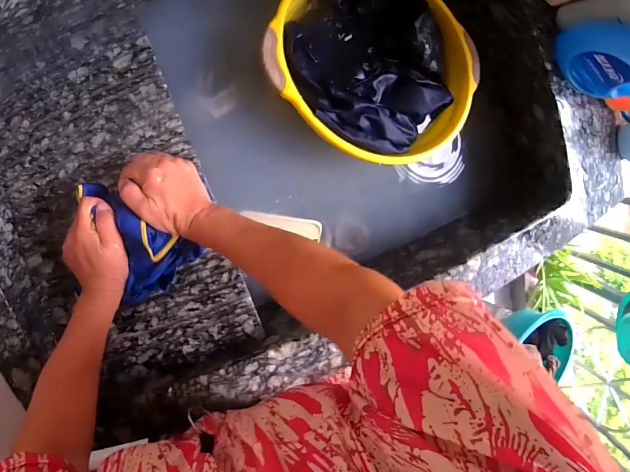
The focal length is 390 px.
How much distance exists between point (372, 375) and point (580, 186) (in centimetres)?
55.1

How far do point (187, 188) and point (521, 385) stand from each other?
14.31 inches

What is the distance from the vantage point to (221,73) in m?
0.51

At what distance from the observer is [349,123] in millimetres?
497

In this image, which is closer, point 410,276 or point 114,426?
point 114,426

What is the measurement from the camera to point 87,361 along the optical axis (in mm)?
318

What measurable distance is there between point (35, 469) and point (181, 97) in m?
0.50

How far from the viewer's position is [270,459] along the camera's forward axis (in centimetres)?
18.6

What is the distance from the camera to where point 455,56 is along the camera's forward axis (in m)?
0.54

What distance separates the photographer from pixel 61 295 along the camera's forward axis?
43.4 centimetres

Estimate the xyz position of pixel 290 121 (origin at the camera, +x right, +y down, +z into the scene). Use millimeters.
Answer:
(-31, -166, 542)

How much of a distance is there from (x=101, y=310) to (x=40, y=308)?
15.6 centimetres

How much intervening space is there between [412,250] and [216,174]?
0.33 metres

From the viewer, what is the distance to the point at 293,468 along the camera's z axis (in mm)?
186

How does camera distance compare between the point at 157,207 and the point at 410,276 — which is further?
the point at 410,276

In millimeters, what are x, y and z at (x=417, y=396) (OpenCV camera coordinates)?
(58, 83, 187)

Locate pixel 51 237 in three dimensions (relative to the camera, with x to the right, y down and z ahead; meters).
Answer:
(-0.357, 0.000, 0.437)

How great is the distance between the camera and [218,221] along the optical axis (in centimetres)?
39.2

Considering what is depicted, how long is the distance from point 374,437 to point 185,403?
307 mm

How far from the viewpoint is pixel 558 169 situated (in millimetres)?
553
